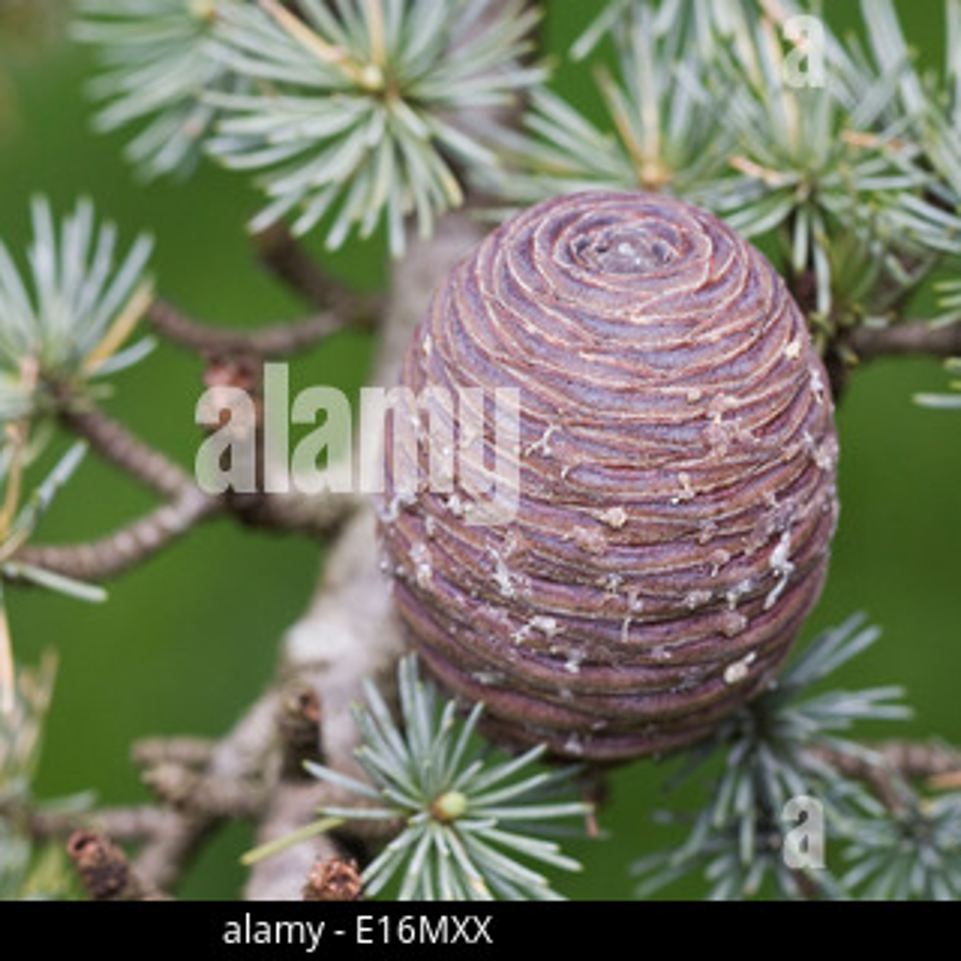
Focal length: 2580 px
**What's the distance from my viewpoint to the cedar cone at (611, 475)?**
316 mm

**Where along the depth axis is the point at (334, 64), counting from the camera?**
371 mm

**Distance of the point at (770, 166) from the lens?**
362 mm

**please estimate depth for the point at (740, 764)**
362 mm

